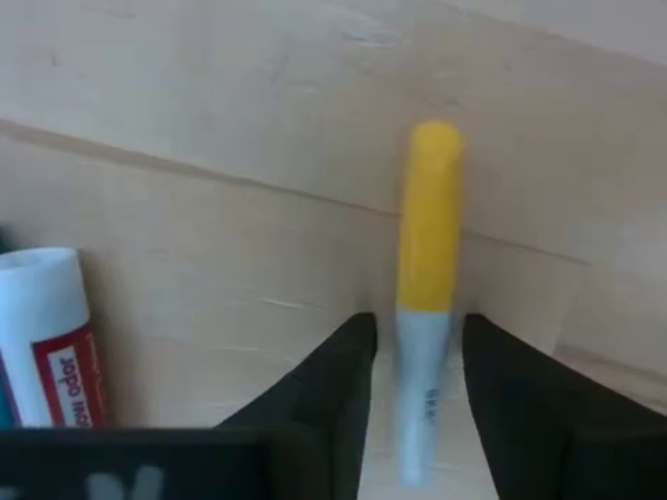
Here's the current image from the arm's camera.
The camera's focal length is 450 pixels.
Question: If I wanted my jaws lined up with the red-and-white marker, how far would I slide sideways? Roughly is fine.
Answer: 0.07 m left

